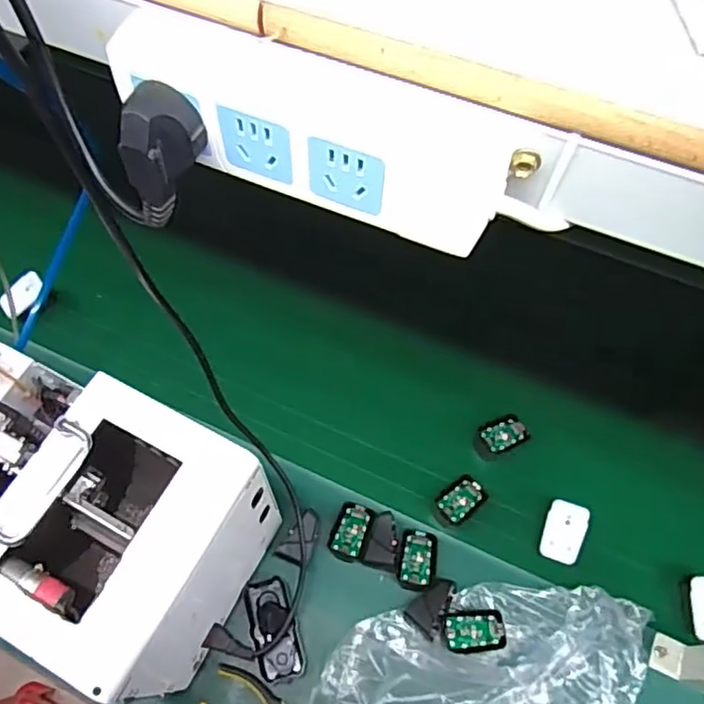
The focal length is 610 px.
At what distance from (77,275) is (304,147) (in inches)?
27.51

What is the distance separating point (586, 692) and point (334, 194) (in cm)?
63.9

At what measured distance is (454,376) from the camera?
0.796 meters

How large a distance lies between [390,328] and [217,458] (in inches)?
14.41

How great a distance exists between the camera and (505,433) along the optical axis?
78.1 cm

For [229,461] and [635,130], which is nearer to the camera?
[635,130]

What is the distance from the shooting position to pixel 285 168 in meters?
0.268

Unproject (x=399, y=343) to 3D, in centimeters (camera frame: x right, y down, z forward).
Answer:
(6.1, -0.9, 80.5)

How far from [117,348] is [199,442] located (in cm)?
43.8

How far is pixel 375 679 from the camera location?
647 millimetres

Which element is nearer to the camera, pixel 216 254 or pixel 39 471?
pixel 39 471

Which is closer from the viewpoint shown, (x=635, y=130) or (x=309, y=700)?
(x=635, y=130)

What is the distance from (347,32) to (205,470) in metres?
0.351

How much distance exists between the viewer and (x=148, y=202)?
0.910 ft

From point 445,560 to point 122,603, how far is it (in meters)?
0.400

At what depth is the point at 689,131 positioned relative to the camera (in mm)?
219

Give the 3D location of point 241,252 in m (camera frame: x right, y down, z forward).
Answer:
(-0.138, -0.123, 0.766)

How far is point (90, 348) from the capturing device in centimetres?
87.1

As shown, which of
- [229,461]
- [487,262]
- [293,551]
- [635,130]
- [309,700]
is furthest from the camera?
[487,262]

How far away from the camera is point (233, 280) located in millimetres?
773

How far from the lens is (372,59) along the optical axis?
0.242 meters

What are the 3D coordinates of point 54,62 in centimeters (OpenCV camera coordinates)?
(-14.3, -13.8, 29.4)

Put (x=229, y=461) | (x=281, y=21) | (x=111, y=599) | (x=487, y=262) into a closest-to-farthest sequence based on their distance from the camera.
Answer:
(x=281, y=21) < (x=111, y=599) < (x=229, y=461) < (x=487, y=262)
